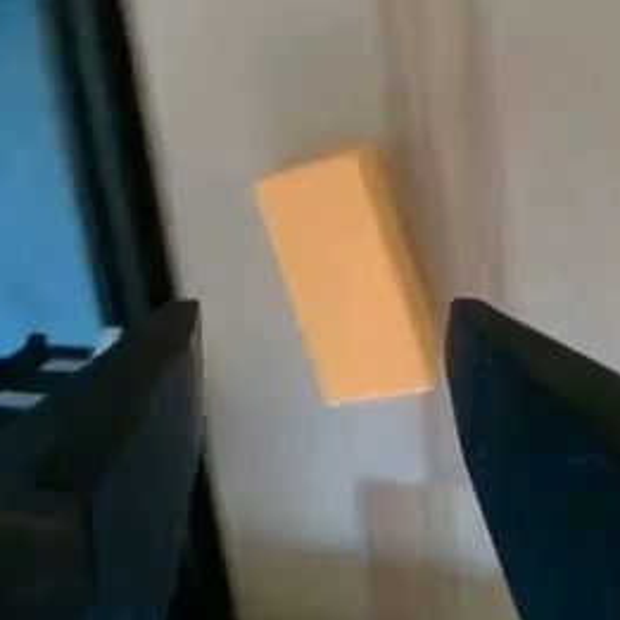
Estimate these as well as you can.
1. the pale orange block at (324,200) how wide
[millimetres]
roughly 34 millimetres
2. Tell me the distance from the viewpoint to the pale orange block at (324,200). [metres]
Depth: 0.196 metres.
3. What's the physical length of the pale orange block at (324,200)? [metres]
I'd say 0.064 metres.
